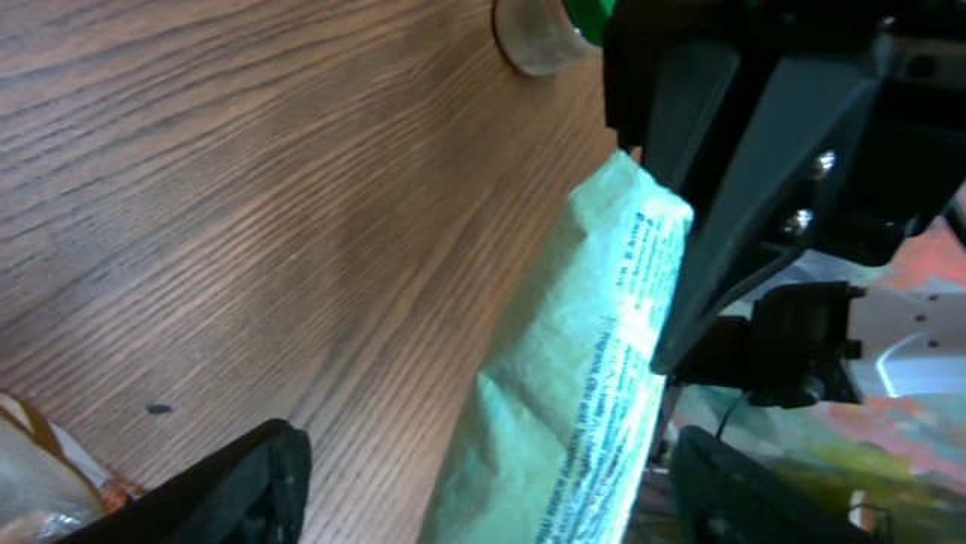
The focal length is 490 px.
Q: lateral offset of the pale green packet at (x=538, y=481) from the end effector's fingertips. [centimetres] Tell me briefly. Should be 1.0 cm to the right.
